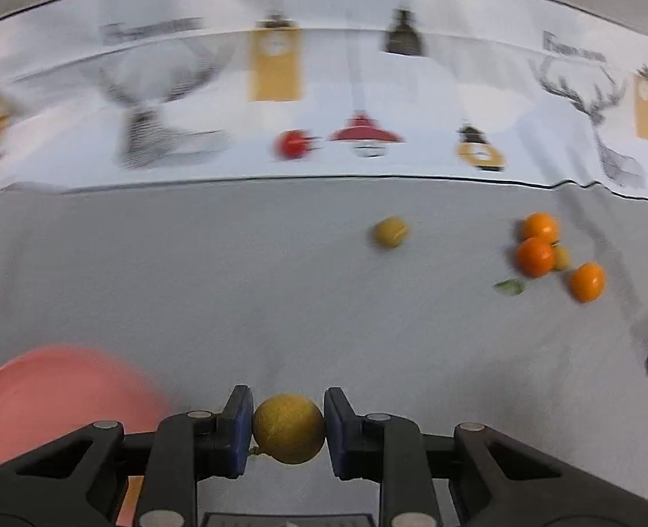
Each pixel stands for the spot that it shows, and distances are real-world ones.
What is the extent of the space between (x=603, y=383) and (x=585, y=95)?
447 mm

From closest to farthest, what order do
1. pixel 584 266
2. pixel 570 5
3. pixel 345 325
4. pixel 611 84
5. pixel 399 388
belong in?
pixel 399 388 < pixel 345 325 < pixel 584 266 < pixel 570 5 < pixel 611 84

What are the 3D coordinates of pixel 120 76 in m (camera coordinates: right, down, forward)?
(-0.248, -0.239, 0.457)

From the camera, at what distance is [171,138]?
1.455 ft

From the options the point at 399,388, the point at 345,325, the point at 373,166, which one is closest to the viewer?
the point at 399,388

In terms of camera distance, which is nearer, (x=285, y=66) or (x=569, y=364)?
(x=569, y=364)

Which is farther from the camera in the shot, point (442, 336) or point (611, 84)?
point (611, 84)

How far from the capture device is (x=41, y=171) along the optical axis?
0.40m

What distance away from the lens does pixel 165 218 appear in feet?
1.26

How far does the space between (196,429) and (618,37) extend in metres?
0.78

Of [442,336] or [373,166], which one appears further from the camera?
[373,166]

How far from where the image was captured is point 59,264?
33.8 cm

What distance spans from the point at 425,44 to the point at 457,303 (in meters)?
0.36

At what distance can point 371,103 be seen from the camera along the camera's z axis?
498mm

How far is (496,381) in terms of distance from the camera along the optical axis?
1.041ft

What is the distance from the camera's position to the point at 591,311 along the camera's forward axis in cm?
36.3

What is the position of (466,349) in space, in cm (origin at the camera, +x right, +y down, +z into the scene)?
(11.7, 6.8, 33.2)

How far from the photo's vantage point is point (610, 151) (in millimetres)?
522

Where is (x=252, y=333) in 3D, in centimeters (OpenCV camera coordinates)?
(-5.5, 5.3, 32.4)

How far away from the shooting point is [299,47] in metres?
0.49

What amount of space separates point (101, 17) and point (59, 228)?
0.27 m

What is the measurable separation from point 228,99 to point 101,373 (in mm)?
348

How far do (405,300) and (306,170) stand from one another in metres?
0.17
